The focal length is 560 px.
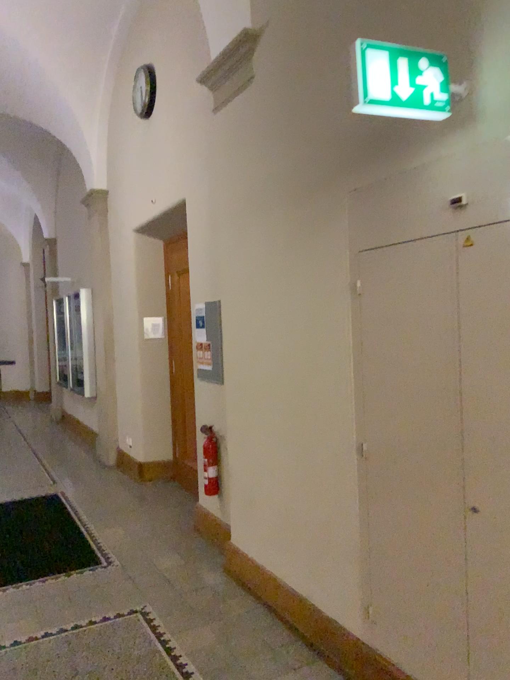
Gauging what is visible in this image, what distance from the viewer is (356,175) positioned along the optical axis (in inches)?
95.7

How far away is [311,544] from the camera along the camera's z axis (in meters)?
2.88

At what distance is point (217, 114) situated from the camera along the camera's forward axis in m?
3.62

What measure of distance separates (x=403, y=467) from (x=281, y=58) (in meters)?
2.11

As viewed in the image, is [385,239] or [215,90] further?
[215,90]

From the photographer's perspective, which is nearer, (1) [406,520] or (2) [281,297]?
(1) [406,520]

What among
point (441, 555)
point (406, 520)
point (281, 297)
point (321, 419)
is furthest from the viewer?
point (281, 297)

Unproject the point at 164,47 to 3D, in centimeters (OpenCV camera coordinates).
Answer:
(-75, -240, 476)

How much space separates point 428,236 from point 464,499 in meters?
0.95

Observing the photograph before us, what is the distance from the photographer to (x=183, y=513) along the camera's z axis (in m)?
4.76

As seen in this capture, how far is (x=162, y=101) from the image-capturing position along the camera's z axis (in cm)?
487

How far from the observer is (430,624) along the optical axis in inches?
84.6

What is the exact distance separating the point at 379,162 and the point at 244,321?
142cm

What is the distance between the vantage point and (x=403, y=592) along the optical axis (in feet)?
7.46

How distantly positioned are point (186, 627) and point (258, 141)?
106 inches

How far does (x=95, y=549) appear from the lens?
403 cm

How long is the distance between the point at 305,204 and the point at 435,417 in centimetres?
125

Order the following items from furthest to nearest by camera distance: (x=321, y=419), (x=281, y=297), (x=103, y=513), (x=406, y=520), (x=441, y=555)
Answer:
(x=103, y=513) → (x=281, y=297) → (x=321, y=419) → (x=406, y=520) → (x=441, y=555)

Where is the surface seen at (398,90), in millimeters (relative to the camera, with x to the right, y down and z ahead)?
(445, -746, 1736)

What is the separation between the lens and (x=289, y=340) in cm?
298

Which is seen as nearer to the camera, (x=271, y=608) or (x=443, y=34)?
(x=443, y=34)

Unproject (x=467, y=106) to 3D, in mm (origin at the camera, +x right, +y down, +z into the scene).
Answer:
(709, -751, 1872)

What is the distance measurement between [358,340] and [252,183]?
1279mm
